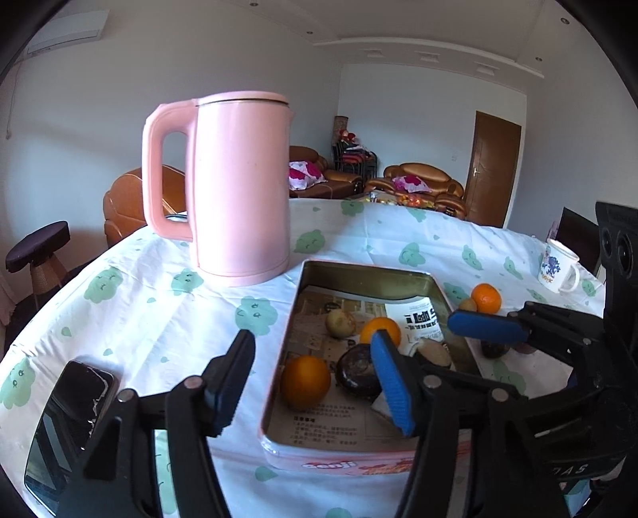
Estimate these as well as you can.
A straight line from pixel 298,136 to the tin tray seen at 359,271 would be 3776 mm long.
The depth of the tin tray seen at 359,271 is 265 mm.
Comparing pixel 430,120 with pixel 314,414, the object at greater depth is pixel 430,120.
